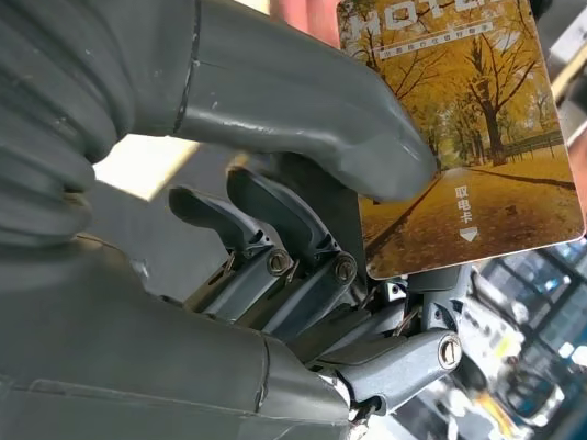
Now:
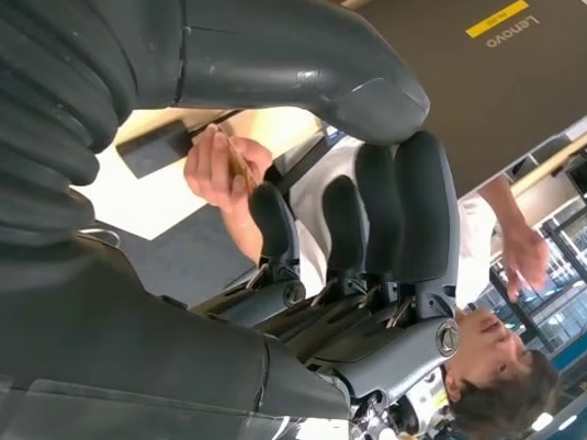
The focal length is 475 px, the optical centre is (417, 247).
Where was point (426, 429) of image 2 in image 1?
[495, 385]
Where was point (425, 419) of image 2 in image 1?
[492, 374]
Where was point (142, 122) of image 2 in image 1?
hidden
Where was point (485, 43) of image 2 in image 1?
out of view
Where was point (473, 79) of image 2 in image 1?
out of view
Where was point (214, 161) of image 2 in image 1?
hidden
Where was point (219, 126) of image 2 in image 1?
hidden
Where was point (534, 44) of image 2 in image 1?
out of view
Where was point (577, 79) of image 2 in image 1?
out of view
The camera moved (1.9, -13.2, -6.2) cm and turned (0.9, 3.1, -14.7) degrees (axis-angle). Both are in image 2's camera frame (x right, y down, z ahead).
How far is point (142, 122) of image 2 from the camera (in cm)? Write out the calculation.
Match in image 1: hidden, so can't triangulate
Depth by eye: about 45.3 cm
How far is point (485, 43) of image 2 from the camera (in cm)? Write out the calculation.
Match in image 1: out of view, so can't triangulate
Depth by eye: about 45.7 cm
